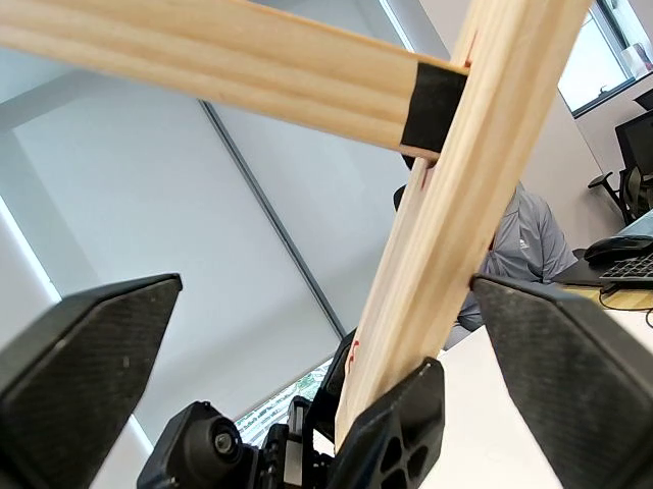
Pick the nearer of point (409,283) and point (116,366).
Point (116,366)
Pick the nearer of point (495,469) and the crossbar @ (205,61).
The crossbar @ (205,61)
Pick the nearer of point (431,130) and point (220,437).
Point (431,130)
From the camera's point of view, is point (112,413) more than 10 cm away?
No
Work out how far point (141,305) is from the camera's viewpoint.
7.4 cm
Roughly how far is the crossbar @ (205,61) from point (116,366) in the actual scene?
7.3 cm
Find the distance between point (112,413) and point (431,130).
9.9 cm
